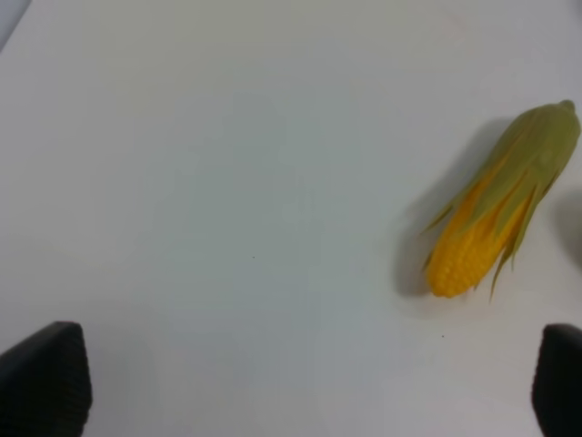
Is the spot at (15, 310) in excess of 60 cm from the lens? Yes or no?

no

